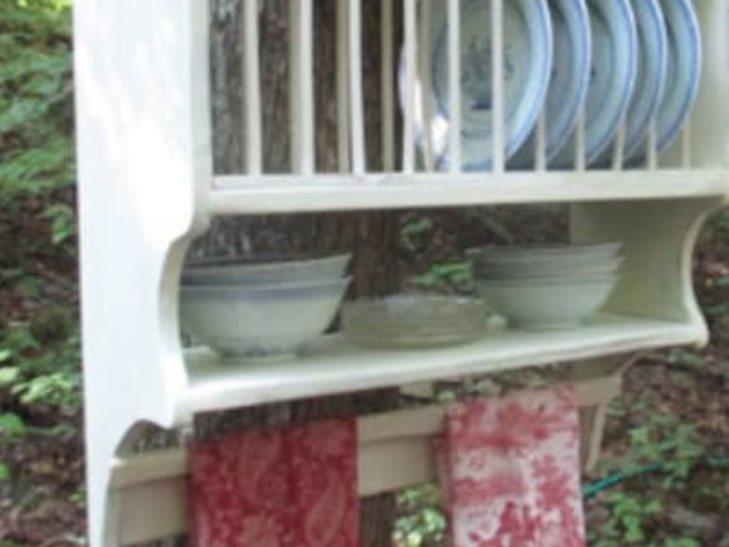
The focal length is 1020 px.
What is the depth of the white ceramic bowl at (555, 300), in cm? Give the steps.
Edges: (478, 293), (614, 287)
True span ≈ 16.8 cm
Span in the image = sqrt((614 - 478)^2 + (293 - 287)^2) = 136 px
Distance = focal length * true span / span in the image = 1020 * 16.8 / 136 = 126.0 cm
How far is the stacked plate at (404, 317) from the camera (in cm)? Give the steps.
Edges: (339, 321), (488, 321)
True span ≈ 17.1 cm
Span in the image = 488 - 339 = 149 px
Distance = focal length * true span / span in the image = 1020 * 17.1 / 149 = 117.1 cm
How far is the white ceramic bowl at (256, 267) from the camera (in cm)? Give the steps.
Edges: (182, 277), (349, 265)
True span ≈ 17.2 cm
Span in the image = sqrt((349 - 182)^2 + (277 - 265)^2) = 167 px
Distance = focal length * true span / span in the image = 1020 * 17.2 / 167 = 105.1 cm
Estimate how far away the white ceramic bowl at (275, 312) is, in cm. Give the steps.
Edges: (180, 323), (337, 314)
True span ≈ 15.9 cm
Span in the image = sqrt((337 - 180)^2 + (323 - 314)^2) = 157 px
Distance = focal length * true span / span in the image = 1020 * 15.9 / 157 = 103.3 cm
